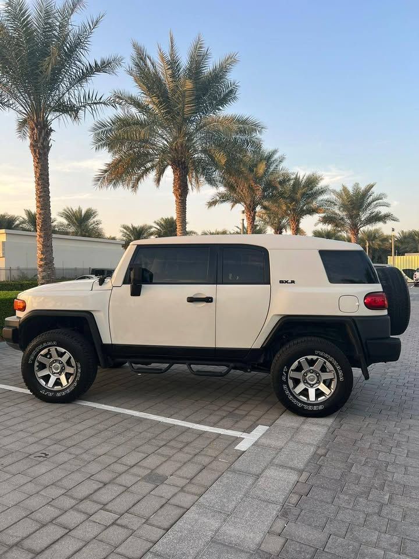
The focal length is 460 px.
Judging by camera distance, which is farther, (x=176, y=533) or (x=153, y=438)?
(x=153, y=438)

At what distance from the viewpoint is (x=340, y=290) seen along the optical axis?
16.1 ft

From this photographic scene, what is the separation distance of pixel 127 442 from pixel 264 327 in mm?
1855

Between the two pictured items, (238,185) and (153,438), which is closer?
(153,438)

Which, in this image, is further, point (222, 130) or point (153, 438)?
point (222, 130)

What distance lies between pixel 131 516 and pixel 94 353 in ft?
8.71

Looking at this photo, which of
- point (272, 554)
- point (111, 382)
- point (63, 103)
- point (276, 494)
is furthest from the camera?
point (63, 103)

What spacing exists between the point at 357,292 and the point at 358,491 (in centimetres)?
211

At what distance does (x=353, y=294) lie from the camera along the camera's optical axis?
16.0ft

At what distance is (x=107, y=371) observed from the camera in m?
7.18

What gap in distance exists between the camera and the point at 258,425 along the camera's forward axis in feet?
15.6

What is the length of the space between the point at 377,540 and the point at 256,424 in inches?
80.9

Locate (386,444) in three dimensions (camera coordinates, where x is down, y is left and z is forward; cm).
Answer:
(155, -165, 427)

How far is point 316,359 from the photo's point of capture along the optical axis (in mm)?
4871

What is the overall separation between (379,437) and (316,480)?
4.01 ft

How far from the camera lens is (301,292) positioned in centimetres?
496

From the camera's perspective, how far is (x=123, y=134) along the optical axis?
1689 cm

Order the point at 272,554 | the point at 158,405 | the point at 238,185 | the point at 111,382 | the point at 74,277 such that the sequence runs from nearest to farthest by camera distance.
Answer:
the point at 272,554 < the point at 158,405 < the point at 111,382 < the point at 238,185 < the point at 74,277

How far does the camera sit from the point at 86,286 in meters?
5.52

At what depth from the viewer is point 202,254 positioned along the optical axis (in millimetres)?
5297

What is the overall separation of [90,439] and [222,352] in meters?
1.66

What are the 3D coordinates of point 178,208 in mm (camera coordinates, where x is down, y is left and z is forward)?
(-3047, 1317, 19641)

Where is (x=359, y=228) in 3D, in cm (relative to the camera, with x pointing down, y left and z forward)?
(-413, -1216, 3697)
